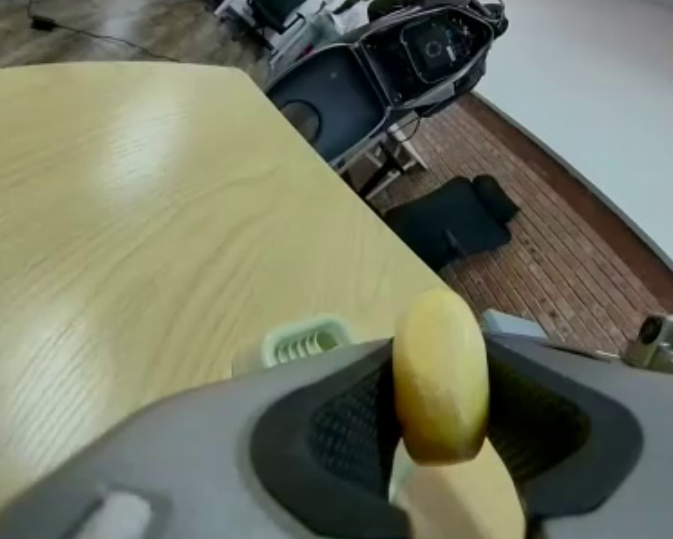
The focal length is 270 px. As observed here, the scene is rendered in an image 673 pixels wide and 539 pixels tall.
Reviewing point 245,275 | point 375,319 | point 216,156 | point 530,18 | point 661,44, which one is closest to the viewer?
point 245,275

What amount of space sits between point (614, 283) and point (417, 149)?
1.732 metres

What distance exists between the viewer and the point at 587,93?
0.922 meters

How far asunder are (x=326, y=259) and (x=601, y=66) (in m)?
2.080

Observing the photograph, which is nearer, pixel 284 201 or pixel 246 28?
pixel 284 201

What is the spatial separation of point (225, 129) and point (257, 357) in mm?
250

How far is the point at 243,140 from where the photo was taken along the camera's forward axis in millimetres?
307

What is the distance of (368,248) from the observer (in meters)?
0.397

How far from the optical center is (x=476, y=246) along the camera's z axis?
123.2 cm

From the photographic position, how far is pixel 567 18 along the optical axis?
101.8 cm

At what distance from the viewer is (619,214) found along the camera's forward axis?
787 millimetres

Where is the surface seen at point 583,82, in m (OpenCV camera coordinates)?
(1.447, -1.135, 0.938)

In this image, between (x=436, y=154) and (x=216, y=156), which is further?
(x=436, y=154)

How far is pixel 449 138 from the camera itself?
1790mm

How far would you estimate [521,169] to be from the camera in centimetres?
130.7

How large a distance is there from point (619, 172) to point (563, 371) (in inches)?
60.71

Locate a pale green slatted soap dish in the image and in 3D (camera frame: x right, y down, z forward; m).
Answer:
(303, 342), at (-0.023, 0.049, 0.193)

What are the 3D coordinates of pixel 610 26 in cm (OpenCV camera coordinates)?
(178.7, -169.0, 74.8)
